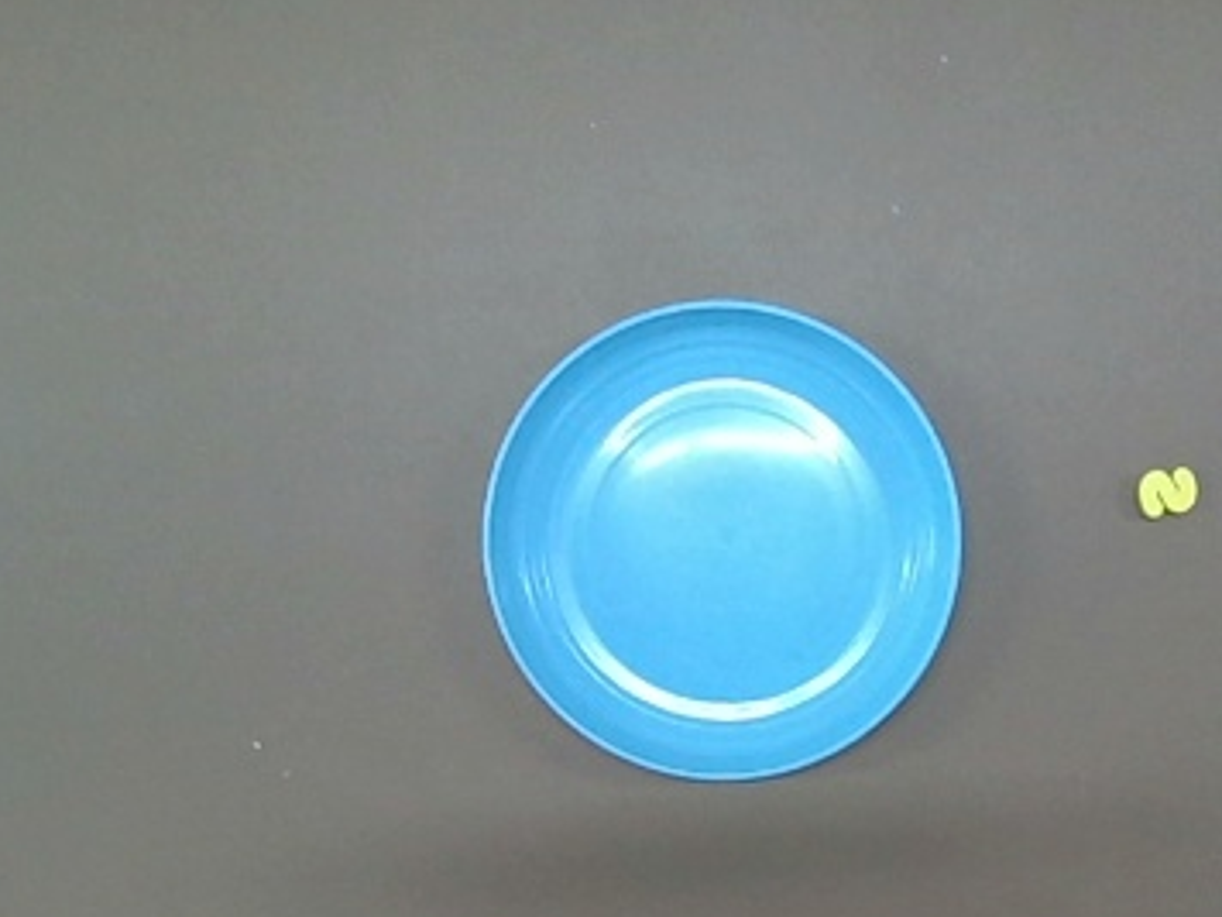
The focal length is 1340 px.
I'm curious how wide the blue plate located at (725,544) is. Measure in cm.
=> 19.7 cm
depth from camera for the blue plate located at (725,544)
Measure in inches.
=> 22.3 in
